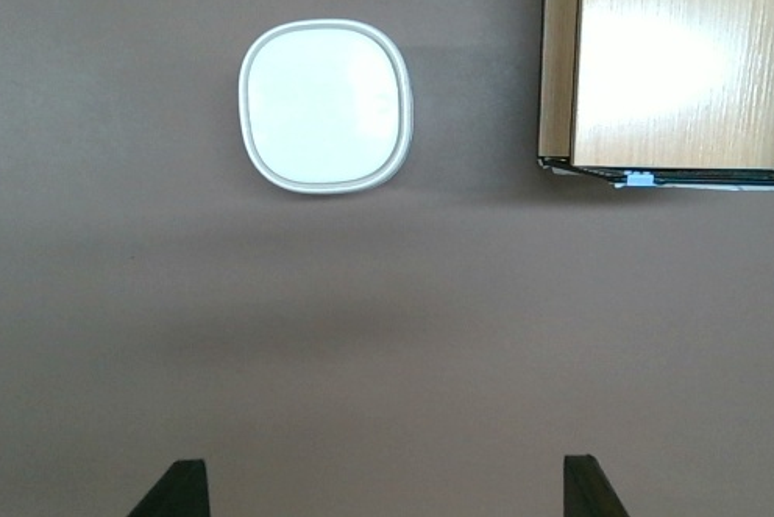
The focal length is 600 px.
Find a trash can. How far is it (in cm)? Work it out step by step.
Pixel: (326, 106)
Endpoints: (237, 106), (412, 106)
Size in pixels = 412 − 237 = 175 px
True size ≈ 13.5 cm
Depth = focal length × true size ÷ size in pixels = 600 × 13.5 ÷ 175 = 46.3 cm
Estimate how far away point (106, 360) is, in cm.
63.8
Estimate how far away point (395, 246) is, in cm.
61.0
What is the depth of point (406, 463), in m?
0.66
